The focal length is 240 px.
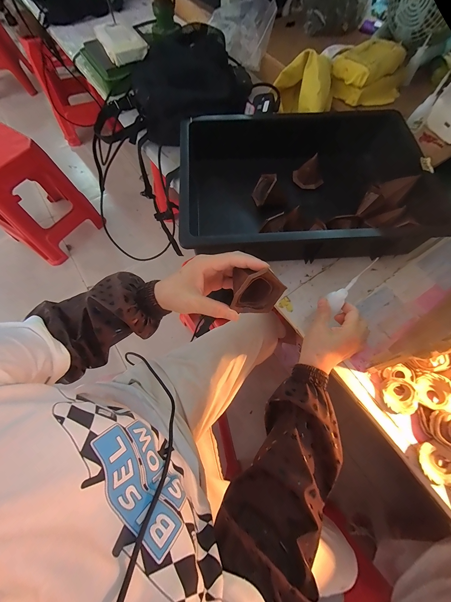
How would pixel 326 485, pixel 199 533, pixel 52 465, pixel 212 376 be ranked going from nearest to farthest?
pixel 52 465
pixel 199 533
pixel 326 485
pixel 212 376

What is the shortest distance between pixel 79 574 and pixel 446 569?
0.701 meters

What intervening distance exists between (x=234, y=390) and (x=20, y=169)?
118.6cm

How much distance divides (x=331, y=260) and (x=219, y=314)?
286mm

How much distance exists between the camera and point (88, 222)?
1.288 metres

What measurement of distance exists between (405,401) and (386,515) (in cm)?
95.9

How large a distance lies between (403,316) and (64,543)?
503 mm

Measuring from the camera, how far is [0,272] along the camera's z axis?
1346 millimetres

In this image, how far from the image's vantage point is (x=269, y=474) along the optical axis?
0.955 feet

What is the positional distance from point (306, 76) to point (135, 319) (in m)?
0.623

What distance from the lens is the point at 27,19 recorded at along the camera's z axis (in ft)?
4.241

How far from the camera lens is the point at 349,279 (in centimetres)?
43.8

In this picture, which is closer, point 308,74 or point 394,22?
point 308,74

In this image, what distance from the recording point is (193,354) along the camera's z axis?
473mm

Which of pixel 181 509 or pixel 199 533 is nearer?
pixel 181 509

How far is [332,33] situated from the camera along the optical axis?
2.247 ft

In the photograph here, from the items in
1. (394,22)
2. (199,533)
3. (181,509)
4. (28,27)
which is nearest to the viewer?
(181,509)

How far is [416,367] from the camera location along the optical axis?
0.356 meters

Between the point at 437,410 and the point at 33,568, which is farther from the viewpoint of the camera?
the point at 437,410

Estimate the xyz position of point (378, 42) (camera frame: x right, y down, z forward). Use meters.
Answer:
(0.344, -0.580, 0.520)

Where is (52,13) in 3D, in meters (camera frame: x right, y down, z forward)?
(-0.601, -0.999, 0.821)

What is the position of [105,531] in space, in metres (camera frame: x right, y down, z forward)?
(-0.097, 0.187, 0.193)

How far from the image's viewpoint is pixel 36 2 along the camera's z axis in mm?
890
